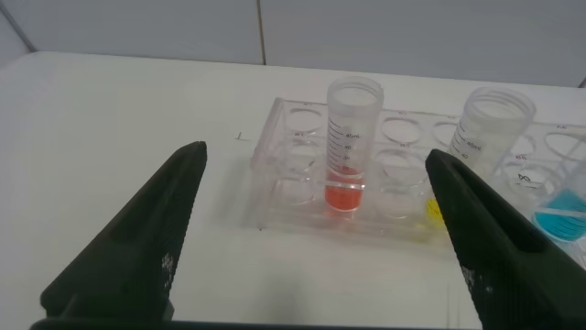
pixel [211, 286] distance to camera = 8 inches
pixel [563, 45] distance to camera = 13 inches
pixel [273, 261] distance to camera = 9 inches
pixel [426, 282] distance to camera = 8 inches
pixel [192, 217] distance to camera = 10 inches
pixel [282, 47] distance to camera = 15 inches
